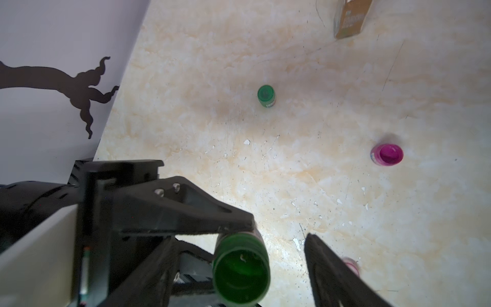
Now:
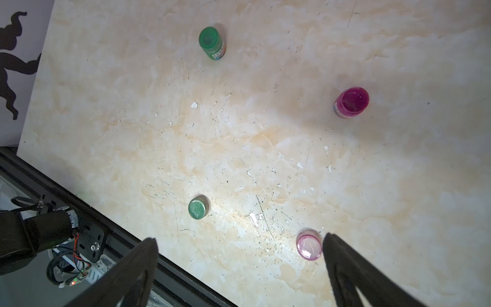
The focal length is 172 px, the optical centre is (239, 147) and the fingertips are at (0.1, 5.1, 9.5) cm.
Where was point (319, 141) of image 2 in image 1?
[356, 182]
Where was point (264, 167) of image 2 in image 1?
[307, 200]
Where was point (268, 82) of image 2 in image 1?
[312, 129]
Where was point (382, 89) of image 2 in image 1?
[413, 144]
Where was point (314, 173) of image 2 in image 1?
[352, 209]
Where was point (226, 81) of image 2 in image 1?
[275, 125]
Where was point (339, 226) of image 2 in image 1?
[375, 258]
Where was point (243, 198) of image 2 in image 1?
[287, 225]
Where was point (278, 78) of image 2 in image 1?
[321, 127]
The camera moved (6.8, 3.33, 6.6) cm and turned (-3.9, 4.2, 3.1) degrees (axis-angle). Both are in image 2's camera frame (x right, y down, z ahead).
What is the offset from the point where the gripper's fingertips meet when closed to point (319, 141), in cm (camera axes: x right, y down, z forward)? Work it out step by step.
Match in image 1: (356, 182)
Lens distortion: small, but non-square pixels can throw off triangulation
Depth by eye: about 25.0 cm
Right of the camera = (x - centre x) * depth / focal length = (319 - 239) * 25.0 / 172 = 11.6 cm
Down from the camera = (y - centre y) * depth / focal length = (141 - 147) * 25.0 / 172 = -0.9 cm
From the fingertips = (right, down, depth) - fingertips = (11.6, -0.9, 25.0) - (0.1, 5.1, 9.5) = (11.5, -6.0, 15.5) cm
Between the fingers? no
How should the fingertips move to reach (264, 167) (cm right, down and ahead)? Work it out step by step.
Match in image 1: (307, 200)
Lens distortion: small
With the camera's turn undone = (307, 200) rotated by (3.9, -4.2, -3.1) degrees = (294, 183)
Parallax in x = 294 - 264 = 30 px
Pixels from centre = 294 - 239 = 55 px
Depth = (focal length * move right - pixels from centre * move ahead) / parallax = (172 * 6.8 - 55 * 6.6) / 30 = (1169.6 - 363) / 30 = 806.6 / 30 = 26.9 cm
Right of the camera: about 3.9 cm
Down from the camera: about 2.9 cm
From the fingertips = (right, down, depth) - fingertips = (3.9, 2.9, 26.9) - (0.1, 5.1, 9.5) = (3.8, -2.2, 17.4) cm
Between the fingers? no
